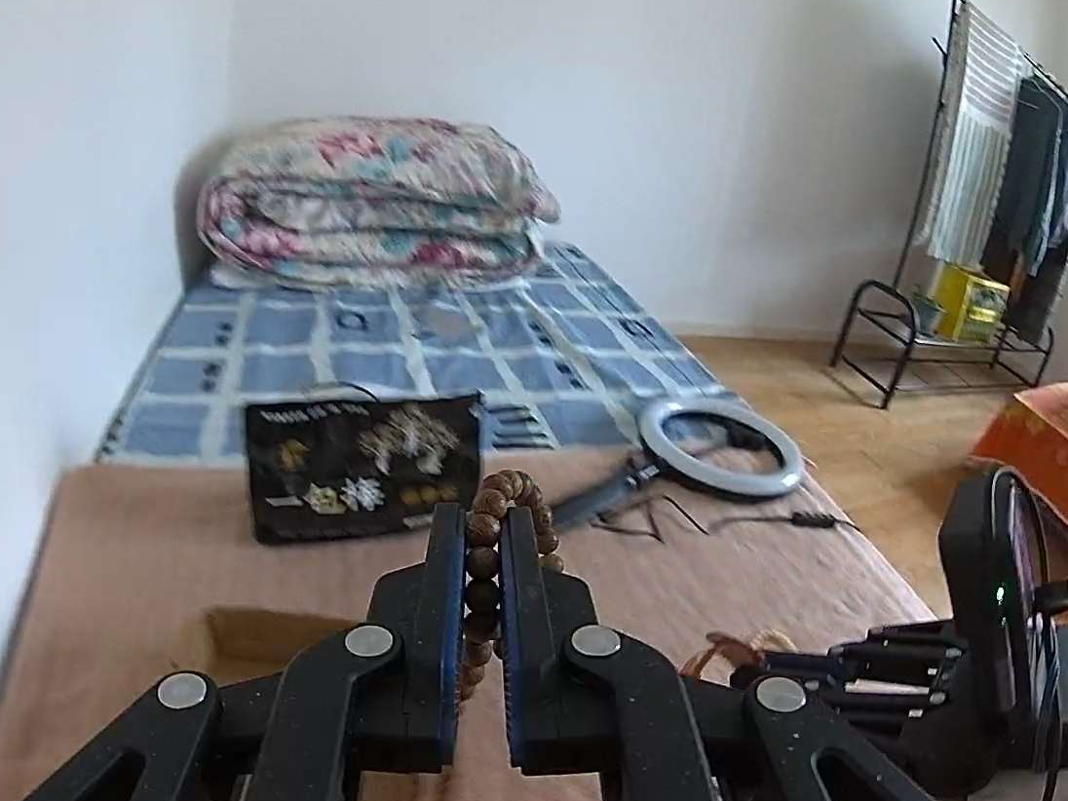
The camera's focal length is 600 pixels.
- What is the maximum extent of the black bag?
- Approx. 0.233 m
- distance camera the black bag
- Approx. 0.570 m
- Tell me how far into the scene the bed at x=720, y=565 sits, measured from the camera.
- Approx. 0.610 m
